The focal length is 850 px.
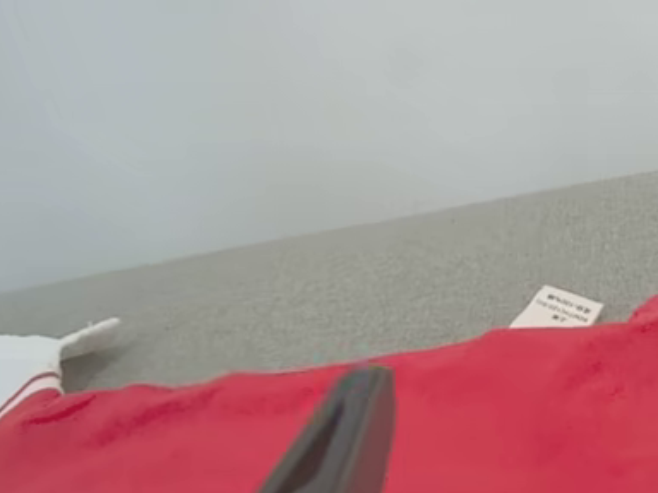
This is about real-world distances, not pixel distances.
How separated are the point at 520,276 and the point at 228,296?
156mm

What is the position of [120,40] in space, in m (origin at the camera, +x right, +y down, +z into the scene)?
(-0.132, -0.137, 0.660)

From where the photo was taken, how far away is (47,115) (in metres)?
0.704

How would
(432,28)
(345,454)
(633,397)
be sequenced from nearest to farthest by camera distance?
(345,454), (633,397), (432,28)

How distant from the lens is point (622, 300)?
1.038ft

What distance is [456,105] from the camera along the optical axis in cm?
60.8

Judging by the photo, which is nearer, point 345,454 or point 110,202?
point 345,454

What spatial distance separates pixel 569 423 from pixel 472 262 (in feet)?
0.445

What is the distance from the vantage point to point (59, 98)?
695 millimetres

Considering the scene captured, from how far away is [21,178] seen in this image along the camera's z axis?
0.734 meters

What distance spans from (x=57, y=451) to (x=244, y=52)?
14.15 inches

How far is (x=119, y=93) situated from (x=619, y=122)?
0.354m

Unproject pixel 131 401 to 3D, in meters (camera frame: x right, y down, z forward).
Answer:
(-0.072, 0.060, 0.350)

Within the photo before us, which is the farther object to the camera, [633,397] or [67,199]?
[67,199]

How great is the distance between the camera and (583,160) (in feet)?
1.948

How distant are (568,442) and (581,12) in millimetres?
379

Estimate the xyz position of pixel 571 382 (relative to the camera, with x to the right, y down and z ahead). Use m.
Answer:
(0.082, 0.046, 0.281)

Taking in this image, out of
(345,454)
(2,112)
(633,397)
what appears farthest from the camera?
(2,112)

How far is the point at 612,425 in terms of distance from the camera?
25.8cm

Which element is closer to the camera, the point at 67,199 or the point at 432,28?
the point at 432,28

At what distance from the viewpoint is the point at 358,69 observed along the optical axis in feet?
2.026

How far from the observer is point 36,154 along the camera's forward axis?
72.0 cm

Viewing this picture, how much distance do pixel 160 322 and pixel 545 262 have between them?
190 millimetres
